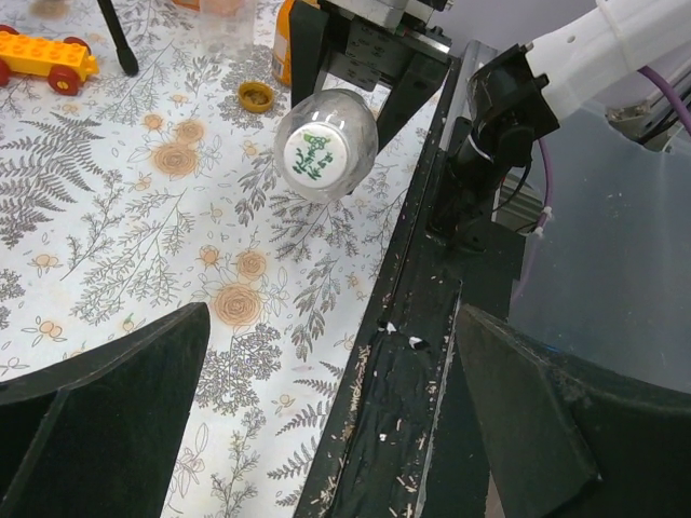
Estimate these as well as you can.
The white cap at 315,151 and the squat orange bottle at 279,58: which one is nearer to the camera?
the white cap
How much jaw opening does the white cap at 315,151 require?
2.8 centimeters
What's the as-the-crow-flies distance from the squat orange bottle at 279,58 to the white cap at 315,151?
36.3 centimeters
